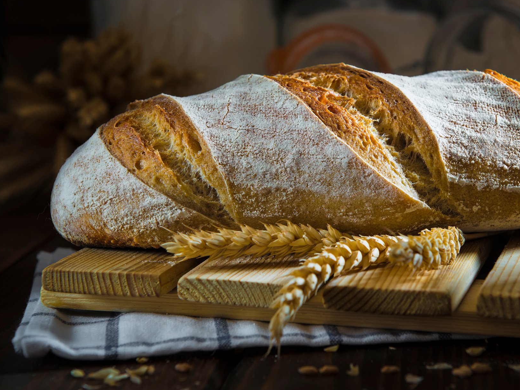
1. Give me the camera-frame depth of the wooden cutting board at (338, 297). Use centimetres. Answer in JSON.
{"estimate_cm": 42.7}
